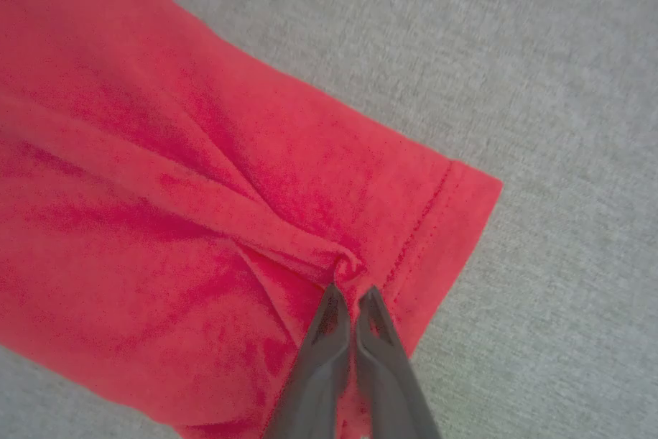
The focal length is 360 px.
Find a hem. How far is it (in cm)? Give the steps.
Pixel: (432, 216)
Edge pixels: (407, 241), (460, 271)
Size in the image = √((460 - 407)² + (271 - 241)²) = 61 px
True size ≈ 2.0 cm
Depth = focal length · true size / size in the image = 360 · 2.0 / 61 = 11.8 cm
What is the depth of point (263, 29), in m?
0.13
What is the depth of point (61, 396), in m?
0.13
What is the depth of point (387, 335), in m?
0.08
